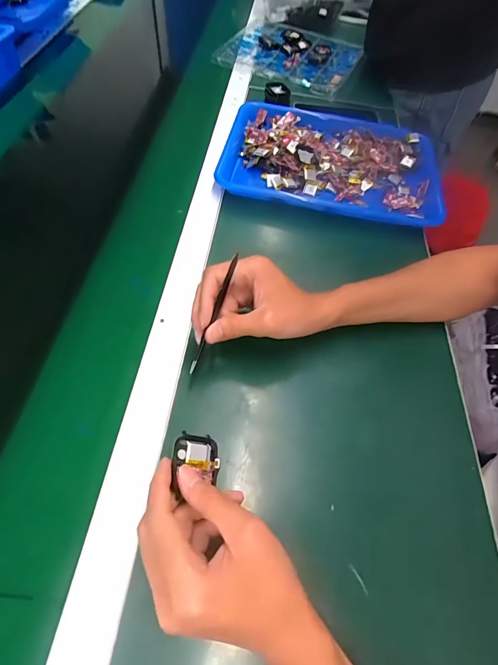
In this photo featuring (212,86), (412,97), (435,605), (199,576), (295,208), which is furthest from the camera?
(212,86)

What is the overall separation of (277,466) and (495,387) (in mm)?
639

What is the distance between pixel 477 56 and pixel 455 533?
2.841 ft

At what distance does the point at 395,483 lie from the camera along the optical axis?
32.9 centimetres

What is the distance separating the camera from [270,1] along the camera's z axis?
92.2cm

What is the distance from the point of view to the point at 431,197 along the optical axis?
53.9 centimetres

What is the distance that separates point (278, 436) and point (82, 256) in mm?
1146

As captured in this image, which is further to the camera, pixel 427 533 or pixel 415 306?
pixel 415 306

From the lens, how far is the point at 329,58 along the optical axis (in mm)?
802

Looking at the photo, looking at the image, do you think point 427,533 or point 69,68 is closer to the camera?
point 427,533

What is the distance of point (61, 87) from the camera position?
949 millimetres

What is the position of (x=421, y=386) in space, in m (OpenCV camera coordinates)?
(0.179, 0.056, 0.372)

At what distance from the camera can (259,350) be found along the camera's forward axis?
395mm

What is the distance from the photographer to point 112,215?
1210 millimetres

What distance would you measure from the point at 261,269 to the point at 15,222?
108.7 centimetres

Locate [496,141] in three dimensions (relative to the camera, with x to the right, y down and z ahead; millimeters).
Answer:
(1328, -1020, 1924)

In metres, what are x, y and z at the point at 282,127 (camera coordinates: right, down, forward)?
(0.054, -0.334, 0.587)

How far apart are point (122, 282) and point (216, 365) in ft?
3.42

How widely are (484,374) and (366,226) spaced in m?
0.47

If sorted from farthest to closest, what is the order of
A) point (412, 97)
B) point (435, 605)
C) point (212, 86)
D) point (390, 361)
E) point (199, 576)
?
point (212, 86)
point (412, 97)
point (390, 361)
point (435, 605)
point (199, 576)

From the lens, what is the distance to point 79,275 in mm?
1258

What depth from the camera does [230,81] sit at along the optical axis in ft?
2.50
